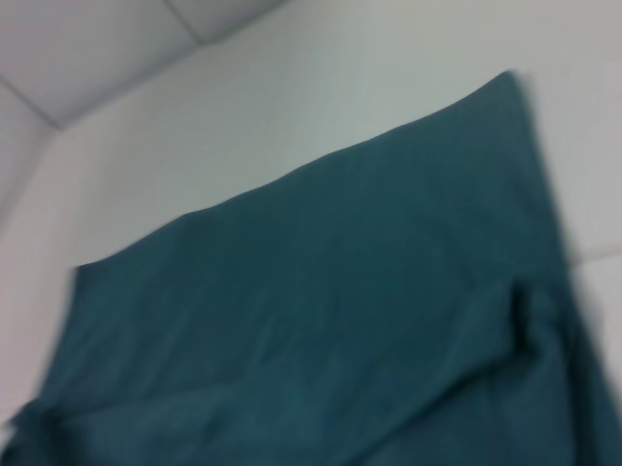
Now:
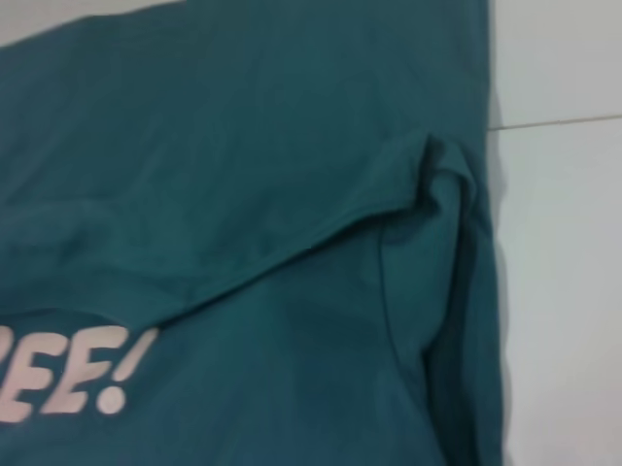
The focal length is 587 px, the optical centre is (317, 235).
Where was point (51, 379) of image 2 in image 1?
out of view
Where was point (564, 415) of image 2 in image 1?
out of view
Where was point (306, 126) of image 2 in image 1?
[395, 285]
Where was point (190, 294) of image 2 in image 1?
out of view
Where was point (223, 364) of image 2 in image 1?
out of view
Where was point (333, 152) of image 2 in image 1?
[425, 307]
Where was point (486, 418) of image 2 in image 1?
out of view
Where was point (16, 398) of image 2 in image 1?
out of view
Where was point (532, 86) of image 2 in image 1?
[602, 215]
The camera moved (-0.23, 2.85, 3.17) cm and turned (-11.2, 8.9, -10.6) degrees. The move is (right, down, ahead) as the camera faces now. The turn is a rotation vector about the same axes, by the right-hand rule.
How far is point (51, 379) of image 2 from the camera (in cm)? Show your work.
Same point in image 1: out of view, so can't triangulate
Depth by eye ≈ 33.1 cm
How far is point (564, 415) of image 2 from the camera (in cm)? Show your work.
Same point in image 1: out of view, so can't triangulate
Depth by eye ≈ 23.6 cm
